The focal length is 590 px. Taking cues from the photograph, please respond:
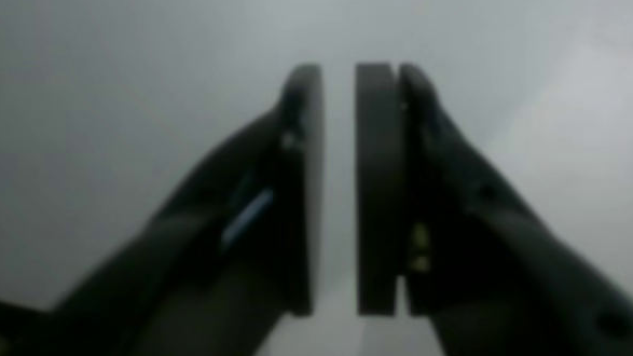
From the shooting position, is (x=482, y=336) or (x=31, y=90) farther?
(x=31, y=90)

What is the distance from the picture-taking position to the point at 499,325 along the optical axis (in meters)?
0.074

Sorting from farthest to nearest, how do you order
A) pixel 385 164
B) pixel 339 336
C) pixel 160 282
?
pixel 339 336 → pixel 385 164 → pixel 160 282

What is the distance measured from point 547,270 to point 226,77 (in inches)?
6.89

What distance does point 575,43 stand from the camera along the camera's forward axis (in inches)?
8.10

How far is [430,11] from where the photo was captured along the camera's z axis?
0.214 m

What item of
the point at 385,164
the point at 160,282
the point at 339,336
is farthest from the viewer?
the point at 339,336

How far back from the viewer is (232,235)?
81 millimetres

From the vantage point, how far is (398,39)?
216 millimetres

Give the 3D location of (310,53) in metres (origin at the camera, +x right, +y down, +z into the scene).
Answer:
(-0.002, -0.047, 0.220)

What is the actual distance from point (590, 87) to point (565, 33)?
22 millimetres

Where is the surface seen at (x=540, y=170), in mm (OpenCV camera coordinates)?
(80, -3, 205)

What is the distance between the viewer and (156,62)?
0.228 m

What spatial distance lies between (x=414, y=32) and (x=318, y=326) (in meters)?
0.113

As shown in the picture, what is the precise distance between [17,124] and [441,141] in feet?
0.649

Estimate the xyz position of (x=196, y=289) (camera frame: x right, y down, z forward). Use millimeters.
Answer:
(-15, 14, 74)

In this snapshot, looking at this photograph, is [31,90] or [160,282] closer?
[160,282]

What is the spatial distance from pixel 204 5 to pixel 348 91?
6.6cm

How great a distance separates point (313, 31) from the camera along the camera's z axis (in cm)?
22.1

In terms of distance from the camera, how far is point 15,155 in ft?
0.770

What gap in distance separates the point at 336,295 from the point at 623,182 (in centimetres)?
10.9

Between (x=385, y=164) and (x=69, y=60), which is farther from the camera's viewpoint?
(x=69, y=60)

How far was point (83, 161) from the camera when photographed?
230 millimetres
